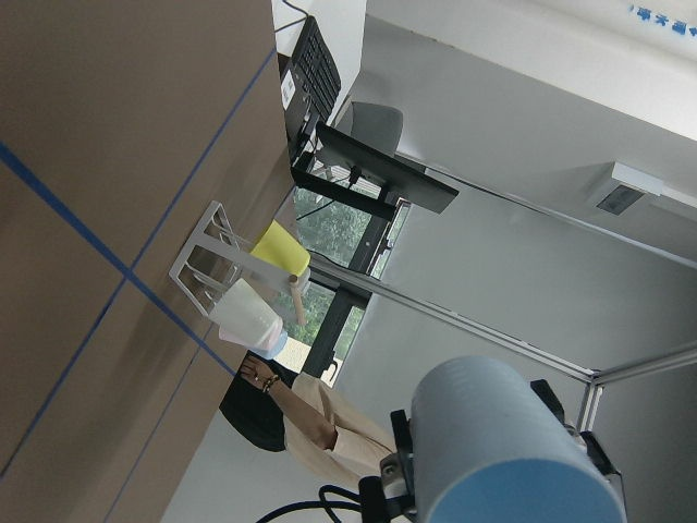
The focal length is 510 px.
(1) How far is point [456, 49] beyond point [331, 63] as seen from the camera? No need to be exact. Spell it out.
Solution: Three feet.
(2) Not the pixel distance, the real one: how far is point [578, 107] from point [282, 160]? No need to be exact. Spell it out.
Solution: Six feet.
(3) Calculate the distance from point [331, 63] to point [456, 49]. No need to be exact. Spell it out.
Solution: Four feet.
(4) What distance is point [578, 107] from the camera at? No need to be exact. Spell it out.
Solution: Seven feet.
